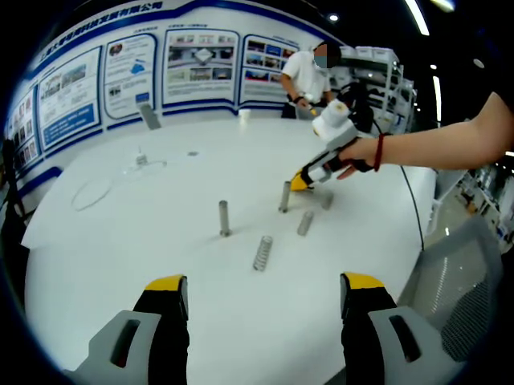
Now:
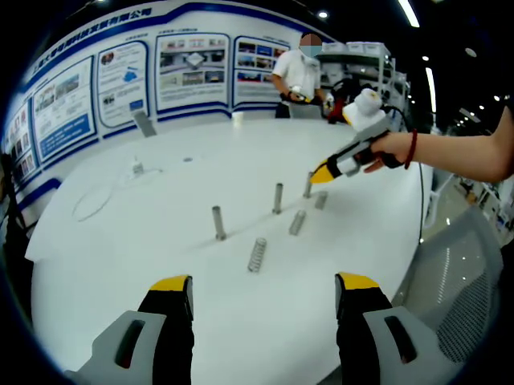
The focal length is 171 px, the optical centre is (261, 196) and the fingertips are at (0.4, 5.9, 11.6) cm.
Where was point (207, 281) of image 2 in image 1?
[210, 279]
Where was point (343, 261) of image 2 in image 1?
[350, 261]
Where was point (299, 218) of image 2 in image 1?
[306, 218]
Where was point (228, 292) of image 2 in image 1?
[231, 290]
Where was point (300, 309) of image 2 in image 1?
[305, 309]
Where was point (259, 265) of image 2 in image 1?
[264, 263]
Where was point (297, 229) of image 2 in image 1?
[305, 229]
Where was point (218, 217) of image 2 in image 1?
[224, 213]
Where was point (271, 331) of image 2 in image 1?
[274, 332]
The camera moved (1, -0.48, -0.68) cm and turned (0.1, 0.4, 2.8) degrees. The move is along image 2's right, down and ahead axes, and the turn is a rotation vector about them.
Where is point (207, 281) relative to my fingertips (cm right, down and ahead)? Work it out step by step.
Match in image 1: (210, 279)
Lens distortion: too large to triangulate
Depth ~ 18.9 cm
Right of the camera ~ -6.8 cm
Down from the camera ~ 10.8 cm
Offset = (right, down, depth) - fingertips = (-6.8, 10.8, 18.9) - (0.4, 5.9, 11.6) = (-7.2, 4.9, 7.3) cm
Between the fingers? no
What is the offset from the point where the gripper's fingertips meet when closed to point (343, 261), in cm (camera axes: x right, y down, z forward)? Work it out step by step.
Match in image 1: (350, 261)
Lens distortion: too large to triangulate
Depth ~ 21.9 cm
Right of the camera ~ 12.2 cm
Down from the camera ~ 9.6 cm
Offset = (right, down, depth) - fingertips = (12.2, 9.6, 21.9) - (0.4, 5.9, 11.6) = (11.8, 3.7, 10.3) cm
Between the fingers? no
